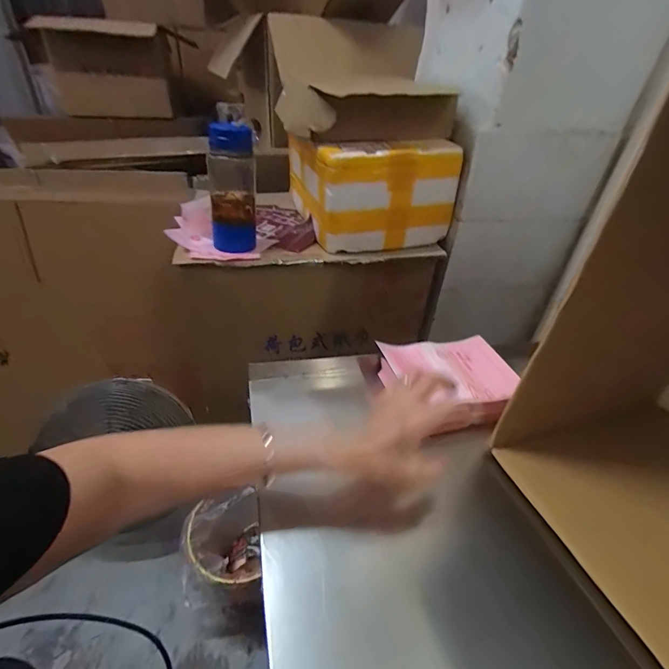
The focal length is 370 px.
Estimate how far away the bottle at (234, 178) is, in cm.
67.4
